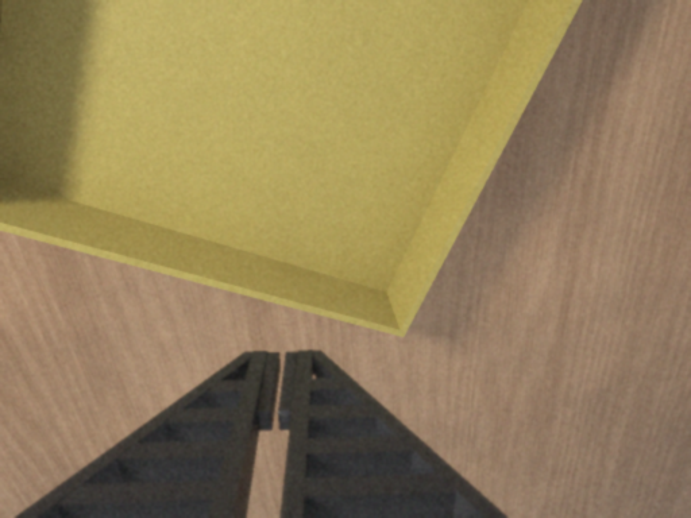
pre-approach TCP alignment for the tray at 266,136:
left by 2 cm / up by 1 cm
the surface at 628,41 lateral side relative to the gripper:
right
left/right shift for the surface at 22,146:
left by 13 cm
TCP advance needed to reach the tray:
15 cm
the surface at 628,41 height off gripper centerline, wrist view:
up by 5 cm
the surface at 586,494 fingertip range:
39 cm
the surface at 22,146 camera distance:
21 cm
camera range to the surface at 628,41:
22 cm
